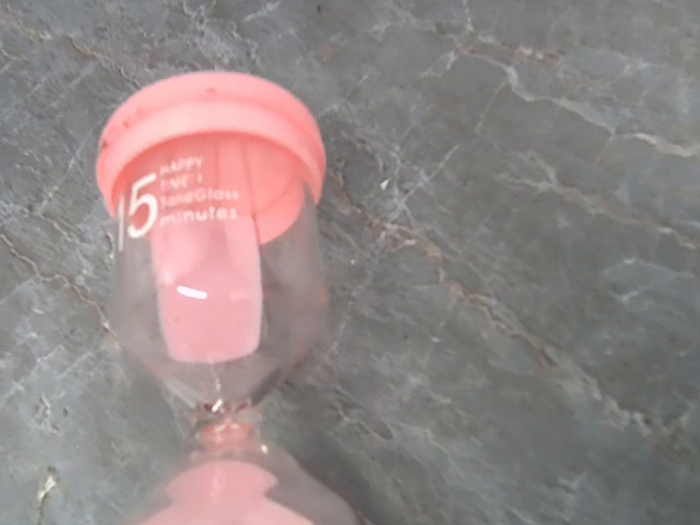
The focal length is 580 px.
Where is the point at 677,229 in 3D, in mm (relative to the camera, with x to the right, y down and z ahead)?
(71, -6, 145)

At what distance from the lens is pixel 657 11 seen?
0.574ft

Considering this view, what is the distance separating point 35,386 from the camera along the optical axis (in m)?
0.124

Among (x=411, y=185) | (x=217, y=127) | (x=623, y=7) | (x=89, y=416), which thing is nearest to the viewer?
(x=217, y=127)

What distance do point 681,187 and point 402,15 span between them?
0.083 metres

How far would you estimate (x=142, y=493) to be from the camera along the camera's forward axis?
0.374 ft

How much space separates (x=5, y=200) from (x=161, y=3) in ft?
0.250

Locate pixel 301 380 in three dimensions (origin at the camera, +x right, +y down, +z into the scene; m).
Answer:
(-0.011, 0.024, 0.126)

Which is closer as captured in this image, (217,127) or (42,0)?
(217,127)

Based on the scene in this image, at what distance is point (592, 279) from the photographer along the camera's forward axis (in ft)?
0.457

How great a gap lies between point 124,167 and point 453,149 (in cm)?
8.8

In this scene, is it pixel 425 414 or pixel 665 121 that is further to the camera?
pixel 665 121

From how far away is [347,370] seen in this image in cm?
12.8

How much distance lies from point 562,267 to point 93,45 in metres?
0.144

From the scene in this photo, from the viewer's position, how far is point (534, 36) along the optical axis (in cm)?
17.2

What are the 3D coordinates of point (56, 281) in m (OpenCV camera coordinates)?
(-0.074, 0.004, 0.136)

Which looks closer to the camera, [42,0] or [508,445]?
[508,445]

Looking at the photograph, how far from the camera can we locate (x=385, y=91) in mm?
163

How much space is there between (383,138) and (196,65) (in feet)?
0.195

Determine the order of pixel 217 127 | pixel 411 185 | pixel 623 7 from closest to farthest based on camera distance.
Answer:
1. pixel 217 127
2. pixel 411 185
3. pixel 623 7

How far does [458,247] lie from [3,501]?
0.115 meters

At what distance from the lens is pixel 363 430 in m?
0.122

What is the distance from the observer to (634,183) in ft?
0.494
